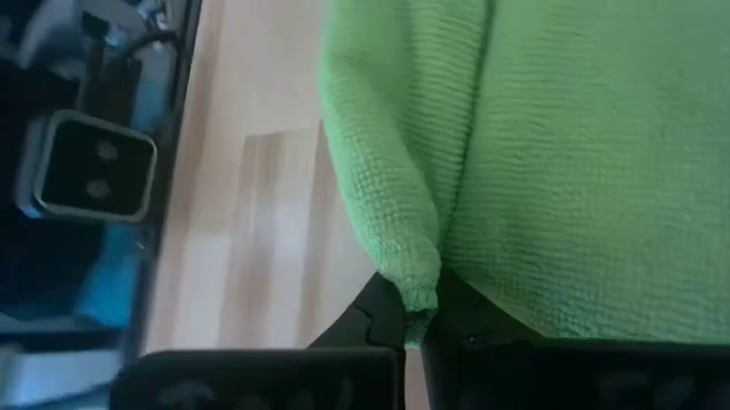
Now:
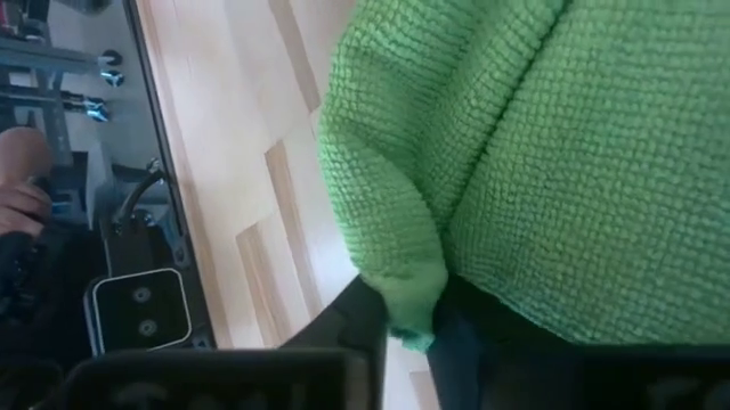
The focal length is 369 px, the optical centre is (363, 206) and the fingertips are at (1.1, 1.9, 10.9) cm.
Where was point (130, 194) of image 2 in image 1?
[133, 38]
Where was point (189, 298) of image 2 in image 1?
[156, 179]
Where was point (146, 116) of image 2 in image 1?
out of view
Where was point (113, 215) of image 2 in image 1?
[104, 52]
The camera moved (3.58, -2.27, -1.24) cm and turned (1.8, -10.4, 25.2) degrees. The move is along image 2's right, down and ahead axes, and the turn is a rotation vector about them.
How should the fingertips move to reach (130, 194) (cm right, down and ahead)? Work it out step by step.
Same point in image 1: (133, 38)
Lens distortion: small
With the camera's turn undone = (133, 38) rotated by (-1.8, 10.4, -25.2) degrees = (177, 155)
Shift in x = 177 - 130 = 47 px
Pixels from centre = 177 - 363 = -186 px
Depth = (focal length * move right - pixels from centre * move ahead) / shift = (369 * 3.58 - (-186) * (-1.24)) / 47 = (1321.02 - 230.64) / 47 = 1090.38 / 47 = 23.2 cm
Right of the camera ≈ -14.8 cm
Down from the camera ≈ -0.8 cm
Offset = (right, down, depth) - fingertips = (-14.8, -0.8, 23.2) - (1.1, 1.9, 10.9) = (-15.9, -2.7, 12.3) cm
Between the fingers? no
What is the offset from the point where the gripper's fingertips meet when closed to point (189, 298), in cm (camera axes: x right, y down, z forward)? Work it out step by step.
Same point in image 1: (156, 179)
Lens distortion: small
With the camera's turn undone = (156, 179) rotated by (-1.8, 10.4, -25.2) degrees = (244, 262)
Shift in x = 244 - 189 = 55 px
Pixels from centre = 244 - 363 = -119 px
Depth = (focal length * move right - pixels from centre * move ahead) / shift = (369 * 3.58 - (-119) * (-1.24)) / 55 = (1321.02 - 147.56) / 55 = 1173.46 / 55 = 21.3 cm
Right of the camera = (x - centre x) * depth / focal length = (189 - 363) * 21.3 / 369 = -10.0 cm
Down from the camera = (y - centre y) * depth / focal length = (298 - 206) * 21.3 / 369 = 5.3 cm
Offset = (right, down, depth) - fingertips = (-10.0, 5.3, 21.3) - (1.1, 1.9, 10.9) = (-11.1, 3.4, 10.4) cm
Between the fingers? no
